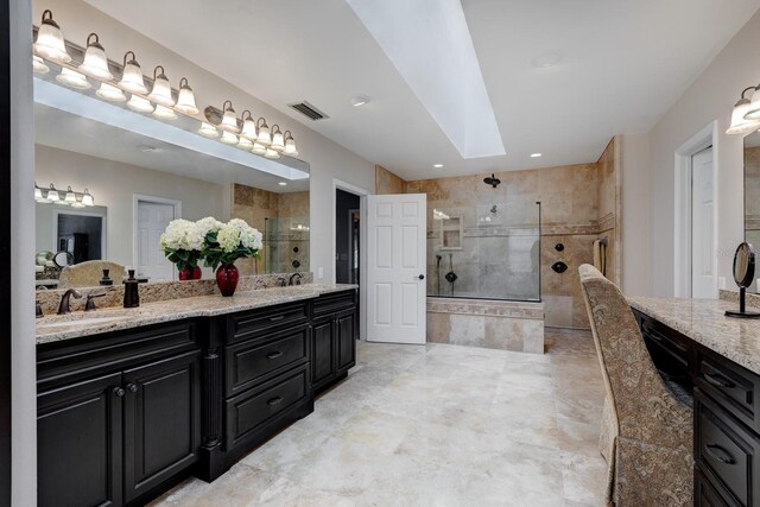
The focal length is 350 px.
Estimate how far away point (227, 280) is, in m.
2.477
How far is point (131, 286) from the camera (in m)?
1.974
